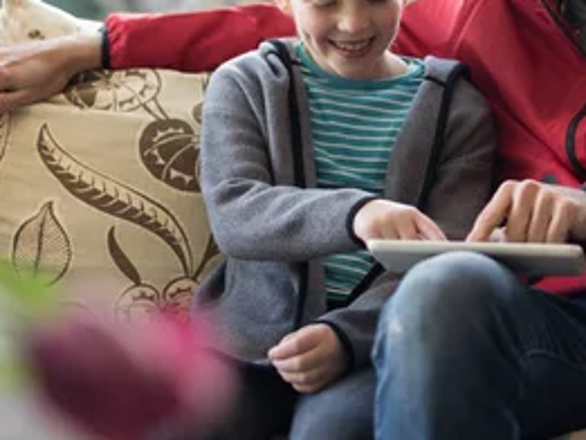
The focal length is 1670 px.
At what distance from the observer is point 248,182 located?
6.66 feet

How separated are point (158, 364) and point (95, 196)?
172 cm

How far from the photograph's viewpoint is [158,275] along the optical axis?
2.25 metres

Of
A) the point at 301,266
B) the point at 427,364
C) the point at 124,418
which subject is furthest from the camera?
the point at 301,266

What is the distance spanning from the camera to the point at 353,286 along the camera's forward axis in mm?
2023

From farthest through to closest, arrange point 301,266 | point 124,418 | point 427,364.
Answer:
point 301,266 > point 427,364 > point 124,418

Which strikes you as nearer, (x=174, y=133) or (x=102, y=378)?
(x=102, y=378)

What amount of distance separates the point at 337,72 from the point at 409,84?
95mm

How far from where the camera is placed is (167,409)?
1.95ft

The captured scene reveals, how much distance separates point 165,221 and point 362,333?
0.44m

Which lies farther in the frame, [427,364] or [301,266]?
[301,266]

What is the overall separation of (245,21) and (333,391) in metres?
0.73

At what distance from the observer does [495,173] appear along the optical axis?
2187 millimetres

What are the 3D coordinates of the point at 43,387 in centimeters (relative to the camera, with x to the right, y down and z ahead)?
(-9, 6, 61)

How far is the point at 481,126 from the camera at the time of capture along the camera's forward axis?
2.13 m

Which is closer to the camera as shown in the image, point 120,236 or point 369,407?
point 369,407

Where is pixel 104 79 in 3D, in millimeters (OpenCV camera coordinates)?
(-269, -200, 2396)

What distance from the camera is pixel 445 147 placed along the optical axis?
2094 mm

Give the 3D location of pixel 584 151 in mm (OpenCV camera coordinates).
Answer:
(364, -85, 2071)

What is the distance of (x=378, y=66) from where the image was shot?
215 cm

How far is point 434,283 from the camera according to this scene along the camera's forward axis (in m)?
1.70

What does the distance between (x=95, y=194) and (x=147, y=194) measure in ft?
0.24

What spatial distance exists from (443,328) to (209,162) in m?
0.53
